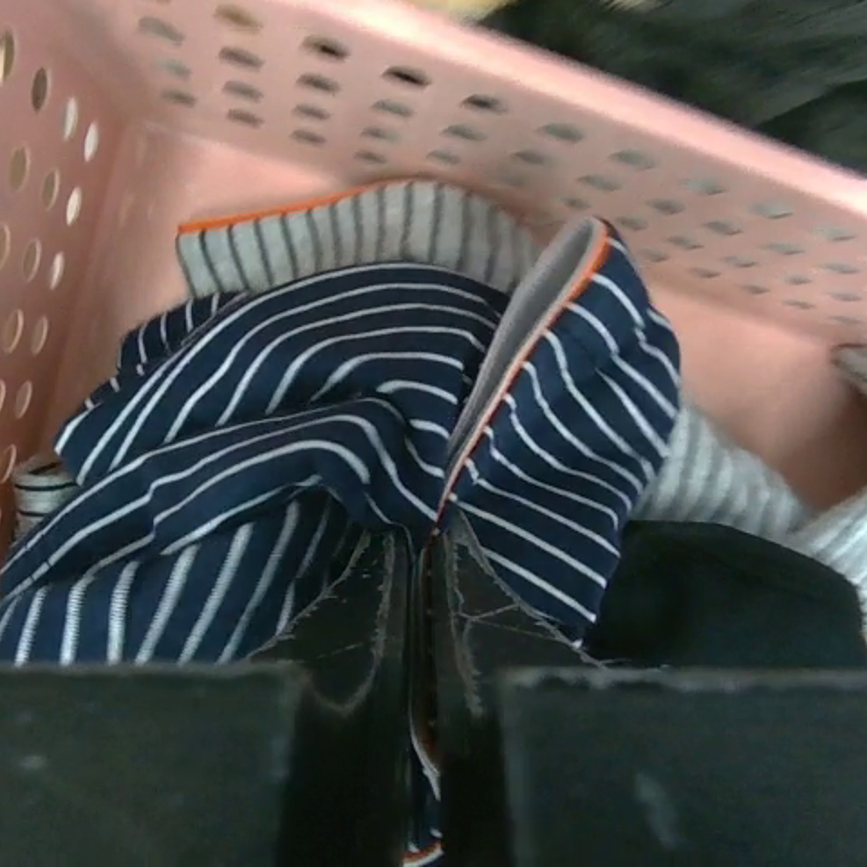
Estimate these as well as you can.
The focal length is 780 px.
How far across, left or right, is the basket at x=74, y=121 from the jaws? Around 7.0cm left.
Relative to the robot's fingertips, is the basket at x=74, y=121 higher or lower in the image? The basket at x=74, y=121 is higher in the image.
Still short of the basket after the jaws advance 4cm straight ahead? yes
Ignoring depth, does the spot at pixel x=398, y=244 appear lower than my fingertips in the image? No.
